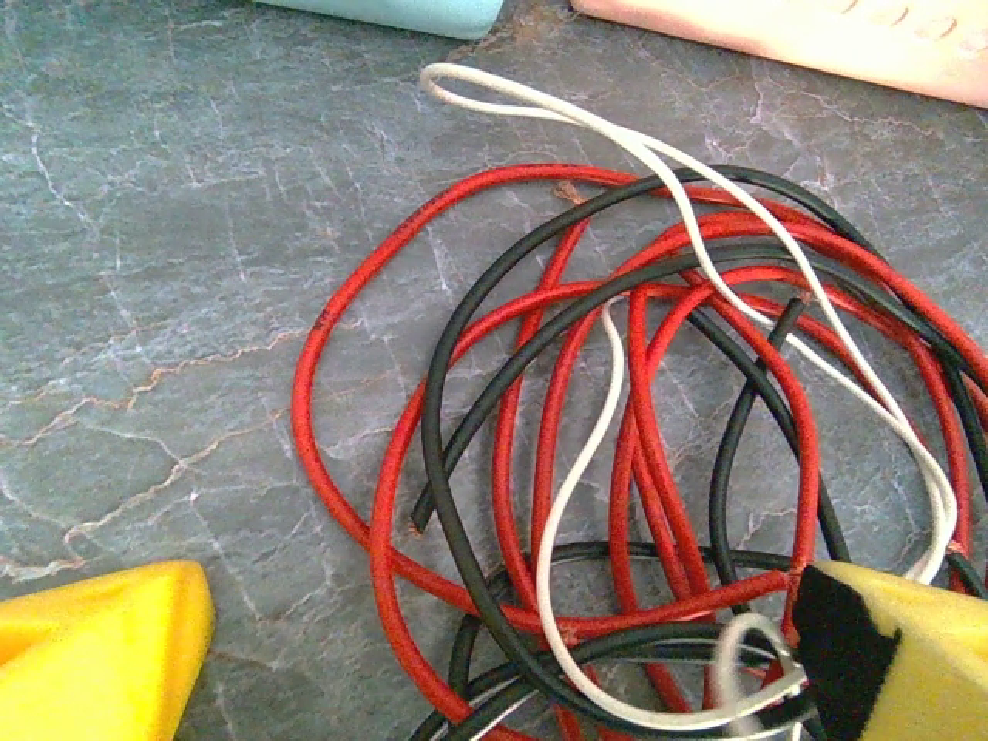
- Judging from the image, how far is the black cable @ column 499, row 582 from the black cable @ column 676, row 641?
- 3.1 cm
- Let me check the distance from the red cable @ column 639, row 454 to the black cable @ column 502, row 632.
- 4.3 cm
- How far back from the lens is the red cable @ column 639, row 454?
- 11.8 cm
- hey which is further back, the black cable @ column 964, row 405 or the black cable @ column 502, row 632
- The black cable @ column 964, row 405
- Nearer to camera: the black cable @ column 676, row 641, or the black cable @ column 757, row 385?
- The black cable @ column 676, row 641
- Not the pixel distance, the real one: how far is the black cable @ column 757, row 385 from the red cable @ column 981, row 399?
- 6.5 cm
